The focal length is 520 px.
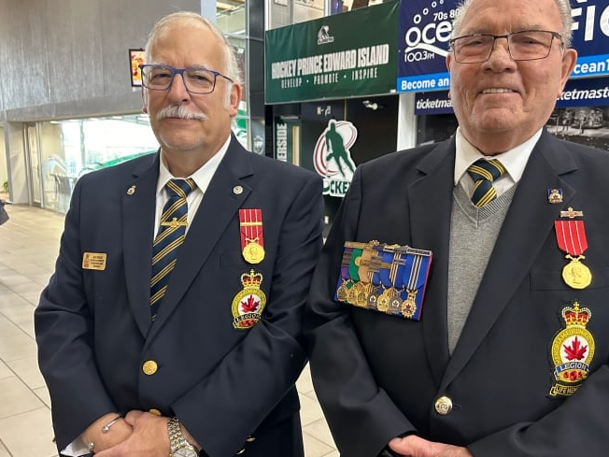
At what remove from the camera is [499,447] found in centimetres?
98

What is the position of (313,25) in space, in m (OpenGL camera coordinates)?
(0.14, 3.20, -8.19)

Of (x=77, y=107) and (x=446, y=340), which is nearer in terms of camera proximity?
(x=446, y=340)

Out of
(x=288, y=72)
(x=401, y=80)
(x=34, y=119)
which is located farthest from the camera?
(x=34, y=119)

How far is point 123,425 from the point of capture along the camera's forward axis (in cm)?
133

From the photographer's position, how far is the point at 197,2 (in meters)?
9.06

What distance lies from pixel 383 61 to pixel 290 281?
247 inches

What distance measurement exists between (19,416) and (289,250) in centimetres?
279

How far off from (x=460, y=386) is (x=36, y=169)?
1676cm

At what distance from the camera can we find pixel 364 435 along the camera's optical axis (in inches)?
44.2

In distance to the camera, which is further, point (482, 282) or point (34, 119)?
point (34, 119)

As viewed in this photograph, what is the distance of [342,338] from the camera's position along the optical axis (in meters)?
1.26

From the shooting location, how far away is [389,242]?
50.7 inches

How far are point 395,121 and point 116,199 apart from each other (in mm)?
6177

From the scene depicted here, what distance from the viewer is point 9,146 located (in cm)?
1578

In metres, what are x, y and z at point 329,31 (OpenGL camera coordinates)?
(0.38, 3.01, -7.92)

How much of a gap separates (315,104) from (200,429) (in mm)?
7691

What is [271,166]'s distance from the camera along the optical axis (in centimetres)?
157

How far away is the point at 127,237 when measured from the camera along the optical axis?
1.46 metres

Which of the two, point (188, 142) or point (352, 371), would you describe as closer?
point (352, 371)

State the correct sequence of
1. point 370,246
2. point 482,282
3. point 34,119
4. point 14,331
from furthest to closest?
point 34,119, point 14,331, point 370,246, point 482,282

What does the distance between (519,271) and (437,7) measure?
6086mm

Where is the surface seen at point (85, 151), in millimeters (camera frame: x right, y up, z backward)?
(-5229, 1827, -12581)
